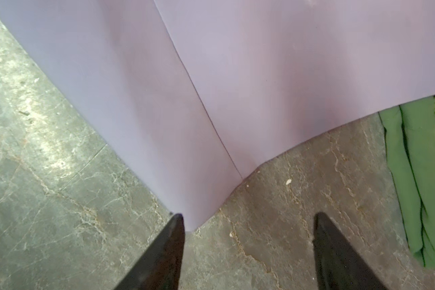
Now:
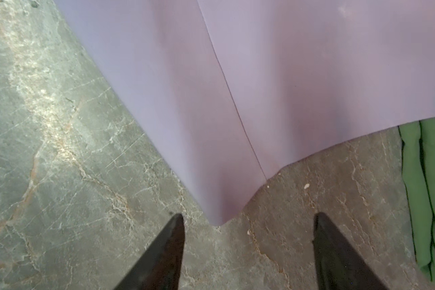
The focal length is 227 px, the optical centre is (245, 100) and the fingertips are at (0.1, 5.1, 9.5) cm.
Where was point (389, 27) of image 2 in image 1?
[359, 13]
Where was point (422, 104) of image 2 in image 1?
[400, 88]
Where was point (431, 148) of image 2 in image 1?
[412, 133]
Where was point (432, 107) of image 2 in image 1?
[410, 91]
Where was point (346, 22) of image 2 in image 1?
[314, 11]
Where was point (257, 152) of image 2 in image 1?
[230, 151]
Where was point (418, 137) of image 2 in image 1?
[400, 122]
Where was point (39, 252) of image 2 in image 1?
[4, 275]
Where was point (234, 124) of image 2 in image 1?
[203, 124]
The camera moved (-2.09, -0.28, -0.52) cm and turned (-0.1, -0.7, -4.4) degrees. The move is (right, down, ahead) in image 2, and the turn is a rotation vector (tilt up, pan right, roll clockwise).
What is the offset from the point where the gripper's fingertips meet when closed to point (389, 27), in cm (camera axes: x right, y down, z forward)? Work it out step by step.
Same point in image 1: (359, 13)
Lens distortion: small
With the camera's turn undone = (359, 13) rotated by (0.1, 0.7, 4.4) degrees = (369, 21)
Shift in x = 369 - 389 = -20 px
Pixels from centre = 369 - 245 = 124 px
Depth = (focal length * move right - pixels from centre * move ahead) / shift = (227 * (-2.09) - 124 * (-0.52)) / (-20) = (-474.43 - (-64.48)) / (-20) = -409.95 / (-20) = 20.5 cm
Right of the camera ~ 13.0 cm
Down from the camera ~ -6.2 cm
From the fingertips = (right, down, depth) - fingertips = (13.0, -6.2, 20.5) - (0.1, 5.1, 9.5) = (12.9, -11.3, 11.0) cm
Between the fingers? no
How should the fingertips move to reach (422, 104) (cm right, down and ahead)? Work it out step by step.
Same point in image 1: (400, 88)
Lens distortion: small
With the camera's turn undone = (400, 88) rotated by (0.1, 0.7, 4.4) degrees = (405, 100)
Shift in x = 405 - 422 = -17 px
Pixels from centre = 405 - 245 = 160 px
Depth = (focal length * move right - pixels from centre * move ahead) / shift = (227 * (-2.09) - 160 * (-0.52)) / (-17) = (-474.43 - (-83.2)) / (-17) = -391.23 / (-17) = 23.0 cm
Right of the camera = (x - centre x) * depth / focal length = (422 - 245) * 23.0 / 227 = 17.9 cm
Down from the camera = (y - centre y) * depth / focal length = (104 - 100) * 23.0 / 227 = 0.4 cm
From the fingertips = (right, down, depth) - fingertips = (17.9, 0.4, 23.0) - (0.1, 5.1, 9.5) = (17.8, -4.7, 13.5) cm
Between the fingers? no
